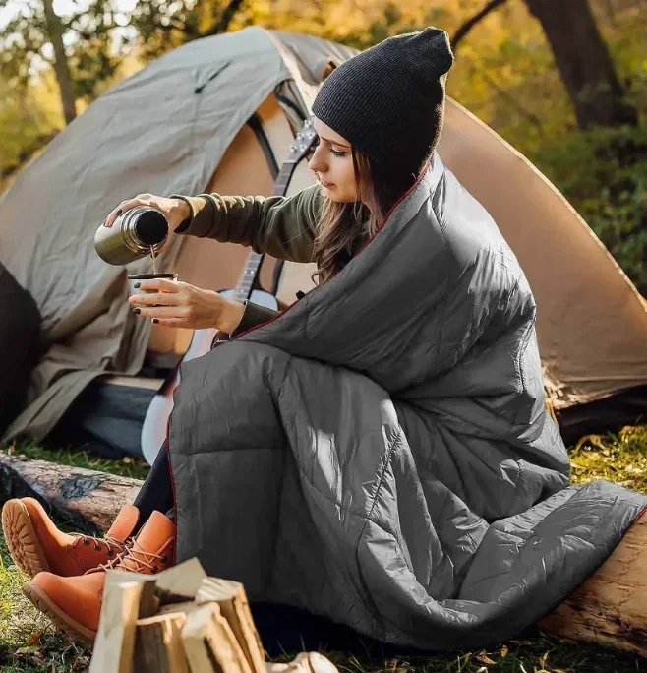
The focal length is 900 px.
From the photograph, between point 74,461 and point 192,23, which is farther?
point 192,23

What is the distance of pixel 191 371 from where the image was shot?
5.11 ft

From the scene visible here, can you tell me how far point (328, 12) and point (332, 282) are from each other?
5.46 meters

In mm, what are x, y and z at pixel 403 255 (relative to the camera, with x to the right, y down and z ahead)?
(142, -144, 1604)

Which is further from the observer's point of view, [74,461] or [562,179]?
[562,179]

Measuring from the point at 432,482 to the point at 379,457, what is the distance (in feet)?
0.54

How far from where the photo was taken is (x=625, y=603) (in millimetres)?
1596

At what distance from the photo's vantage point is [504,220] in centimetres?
309

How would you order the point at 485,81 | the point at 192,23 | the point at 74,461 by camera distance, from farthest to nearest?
1. the point at 485,81
2. the point at 192,23
3. the point at 74,461

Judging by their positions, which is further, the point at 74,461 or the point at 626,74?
the point at 626,74

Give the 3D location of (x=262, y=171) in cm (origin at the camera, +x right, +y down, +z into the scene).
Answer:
(-22, -58, 319)

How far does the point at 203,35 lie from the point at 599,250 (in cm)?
321

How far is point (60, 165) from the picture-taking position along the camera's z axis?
3336 mm

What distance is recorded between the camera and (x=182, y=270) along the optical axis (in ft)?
10.5

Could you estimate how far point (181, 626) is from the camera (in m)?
1.09

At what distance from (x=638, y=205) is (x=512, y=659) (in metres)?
4.04

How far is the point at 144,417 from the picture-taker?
290 centimetres

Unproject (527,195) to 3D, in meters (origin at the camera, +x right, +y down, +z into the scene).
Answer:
(0.70, -0.48, 3.09)

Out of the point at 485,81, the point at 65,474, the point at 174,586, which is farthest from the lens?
the point at 485,81

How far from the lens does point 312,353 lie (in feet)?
5.24

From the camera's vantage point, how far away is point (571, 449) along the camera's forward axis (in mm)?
2896

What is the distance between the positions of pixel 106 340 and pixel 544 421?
69.5 inches

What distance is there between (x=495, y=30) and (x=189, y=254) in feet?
15.9
